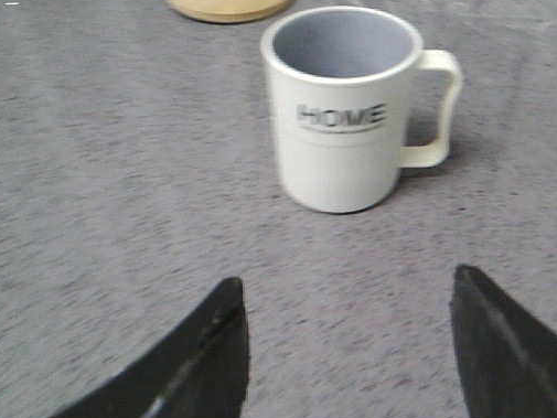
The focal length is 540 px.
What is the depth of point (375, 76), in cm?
25.4
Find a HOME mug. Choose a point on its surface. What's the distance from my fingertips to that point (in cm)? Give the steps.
Where the fingertips would meet: at (355, 312), depth ~ 11.7 cm
HOME mug: at (341, 64), depth ~ 32.4 cm
Ahead = object depth - fingertip depth = 32.4 - 11.7 = 20.7 cm
Right of the fingertips ~ -0.7 cm
Down from the fingertips ~ -9.3 cm
Straight-line distance = sqrt(ahead**2 + right**2 + down**2) = sqrt(20.7**2 + (-0.7)**2 + (-9.3)**2) = 22.7 cm
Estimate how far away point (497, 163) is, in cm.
35.0
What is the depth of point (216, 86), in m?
0.416
